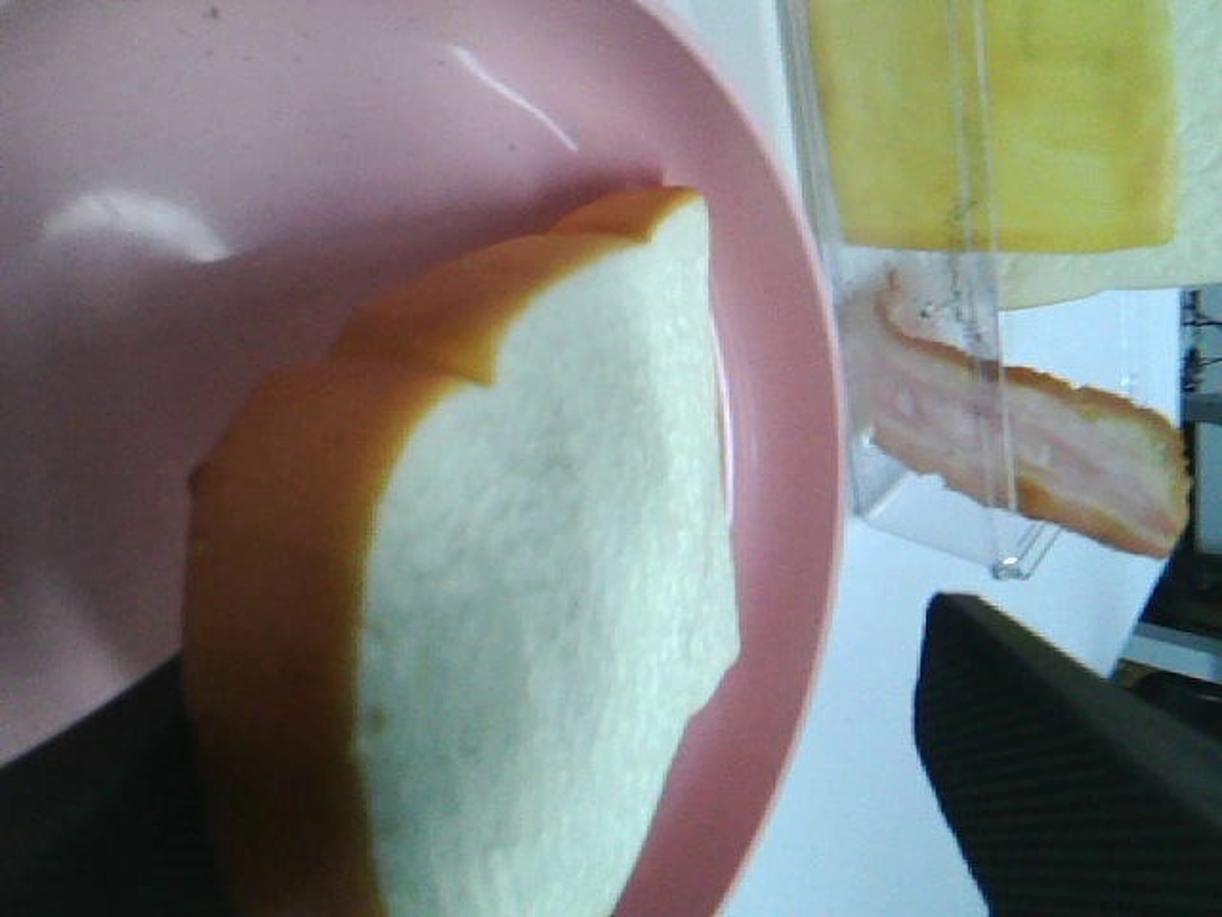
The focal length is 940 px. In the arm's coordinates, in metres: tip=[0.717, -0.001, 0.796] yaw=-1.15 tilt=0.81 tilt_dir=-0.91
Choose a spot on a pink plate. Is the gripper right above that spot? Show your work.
Pink plate: at (222, 170)
Going straight down, the gripper lands at: (354, 553)
Offset right in the image: about -0.020 m
Offset up in the image: about 0.061 m
Image right, in the arm's axes = (cos(yaw), sin(yaw)) = (cos(-1.15), sin(-1.15)) = (0.408, -0.913)
Image up, in the arm's axes = (-sin(yaw), cos(yaw)) = (0.913, 0.408)
Move = offset right * image right + offset up * image up = -0.020 * (0.408, -0.913) + 0.061 * (0.913, 0.408) = (0.048, 0.043) m
New position = tip + move = (0.717, -0.001) + (0.048, 0.043) = (0.765, 0.042) m
Length of the move = sqrt(0.048^2 + 0.043^2) = 0.064 m
Lined up (within 0.02 m)? 0.064 >= 0.02, so no
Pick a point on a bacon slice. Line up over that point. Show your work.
Bacon slice: at (1096, 459)
Going straight down, the gripper lands at: (354, 553)
Offset right in the image: about 0.167 m
Offset up in the image: about 0.001 m
Image right, in the arm's axes = (cos(yaw), sin(yaw)) = (cos(-1.15), sin(-1.15)) = (0.408, -0.913)
Image up, in the arm's axes = (-sin(yaw), cos(yaw)) = (0.913, 0.408)
Move = offset right * image right + offset up * image up = 0.167 * (0.408, -0.913) + 0.001 * (0.913, 0.408) = (0.069, -0.152) m
New position = tip + move = (0.717, -0.001) + (0.069, -0.152) = (0.786, -0.153) m
Length of the move = sqrt(0.069^2 + (-0.152)^2) = 0.167 m
Lined up already (within 0.02 m)? 0.167 >= 0.02, so no
